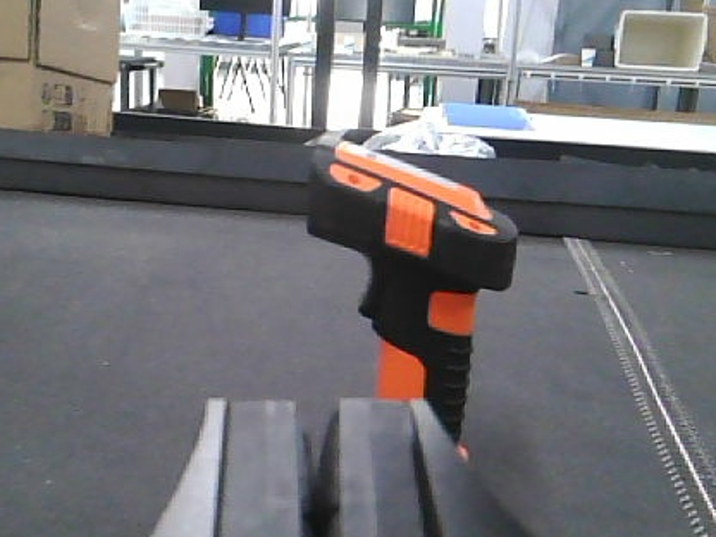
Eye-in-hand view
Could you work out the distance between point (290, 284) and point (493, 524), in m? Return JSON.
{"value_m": 0.670}
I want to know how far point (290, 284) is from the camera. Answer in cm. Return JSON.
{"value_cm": 75.9}
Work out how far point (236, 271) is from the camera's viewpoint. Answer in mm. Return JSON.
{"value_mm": 788}
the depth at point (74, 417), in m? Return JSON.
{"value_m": 0.499}
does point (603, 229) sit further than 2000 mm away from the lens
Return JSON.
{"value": false}
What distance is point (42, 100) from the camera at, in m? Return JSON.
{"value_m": 1.095}
